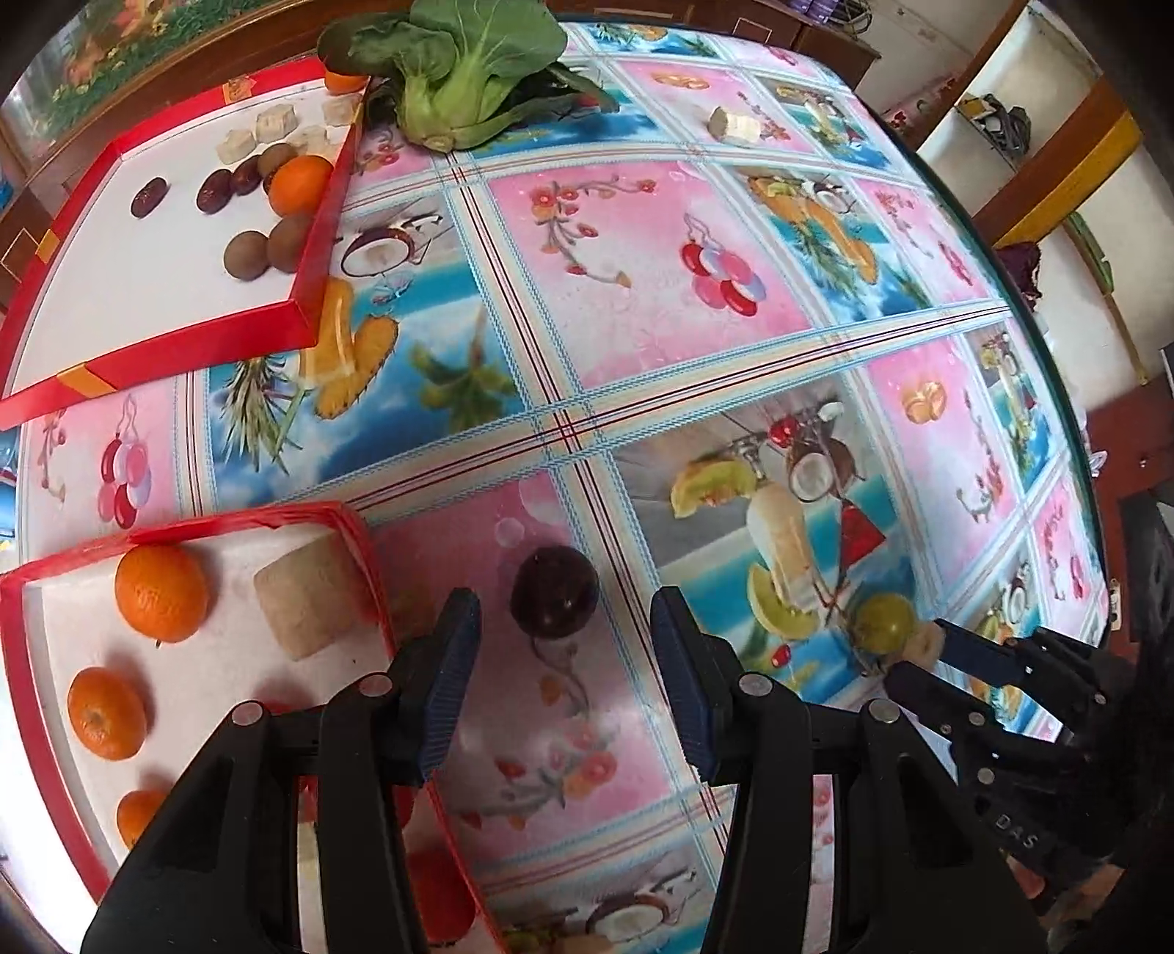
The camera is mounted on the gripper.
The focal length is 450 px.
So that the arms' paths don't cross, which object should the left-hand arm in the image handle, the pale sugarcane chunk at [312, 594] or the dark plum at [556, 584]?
the pale sugarcane chunk

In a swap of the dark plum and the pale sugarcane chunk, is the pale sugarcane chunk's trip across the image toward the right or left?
right

